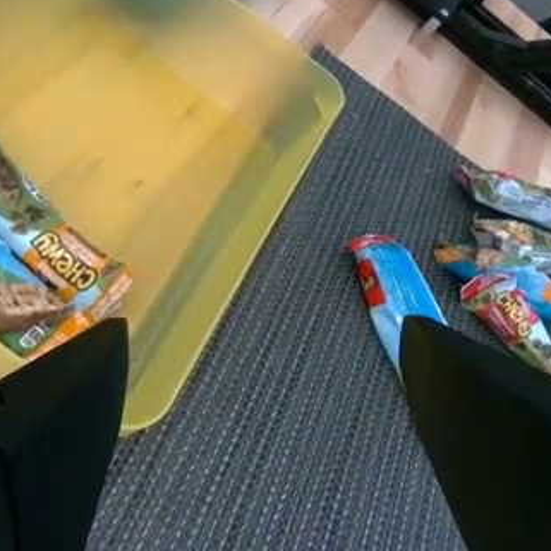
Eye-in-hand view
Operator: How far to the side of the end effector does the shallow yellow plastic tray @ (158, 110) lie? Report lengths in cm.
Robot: Approximately 5.0 cm to the left.
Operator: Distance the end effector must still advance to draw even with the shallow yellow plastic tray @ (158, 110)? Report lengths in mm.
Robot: Around 279 mm forward.
